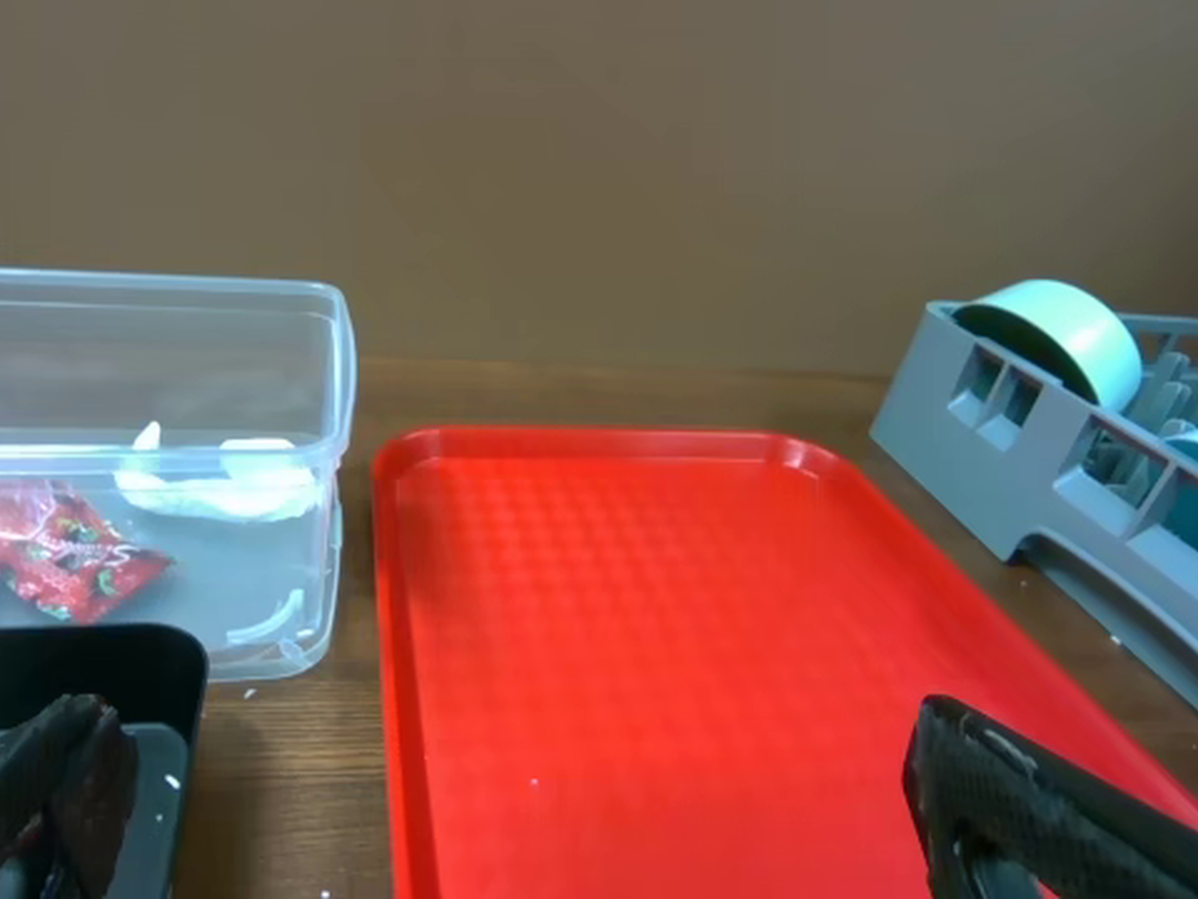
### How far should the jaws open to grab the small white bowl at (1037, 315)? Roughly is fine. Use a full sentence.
A gripper closing on the small white bowl at (1037, 315) needs an opening of about 5 cm.

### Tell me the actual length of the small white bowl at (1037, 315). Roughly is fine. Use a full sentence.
Based on the photo, the length of the small white bowl at (1037, 315) is estimated at 9 cm.

